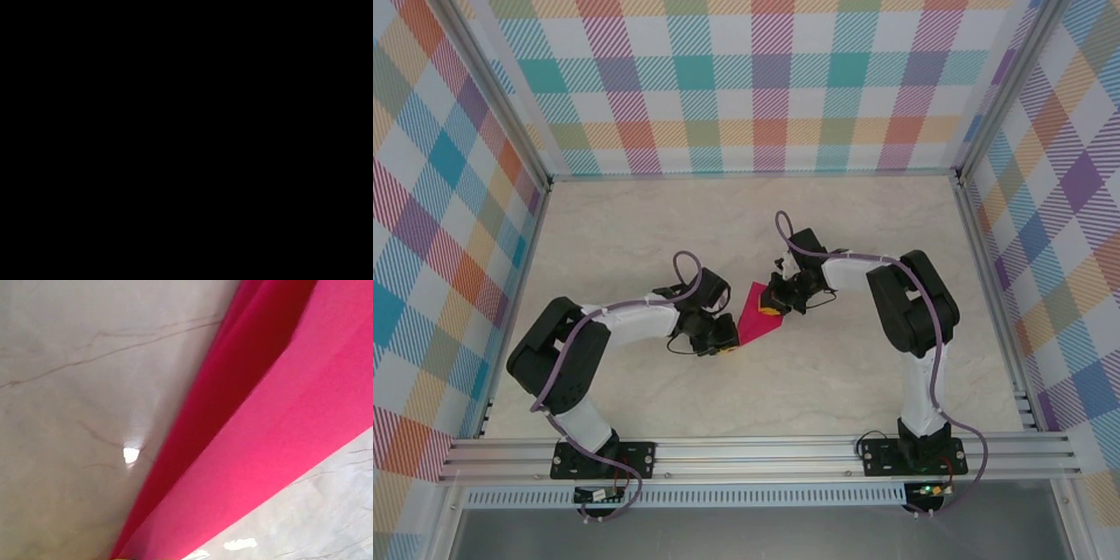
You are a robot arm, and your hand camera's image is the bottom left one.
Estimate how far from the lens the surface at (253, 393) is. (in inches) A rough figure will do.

About 4 inches

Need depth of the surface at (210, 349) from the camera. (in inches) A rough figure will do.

About 3 inches

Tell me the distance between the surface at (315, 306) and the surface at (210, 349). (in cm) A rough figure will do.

About 3 centimetres

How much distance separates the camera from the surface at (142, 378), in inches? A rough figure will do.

About 3 inches

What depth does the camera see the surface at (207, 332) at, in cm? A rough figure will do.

About 8 centimetres

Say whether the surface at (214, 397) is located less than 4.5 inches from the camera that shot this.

Yep

